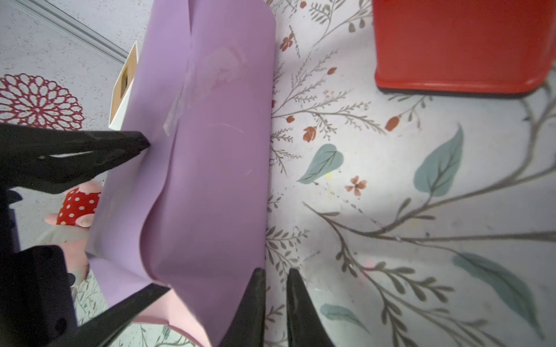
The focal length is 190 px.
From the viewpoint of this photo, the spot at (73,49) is 56 cm away.
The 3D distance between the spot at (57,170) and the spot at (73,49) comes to 70 cm.
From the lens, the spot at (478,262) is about 8 cm away.
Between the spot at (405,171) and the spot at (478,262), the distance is 4 cm.
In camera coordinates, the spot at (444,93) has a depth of 10 cm.
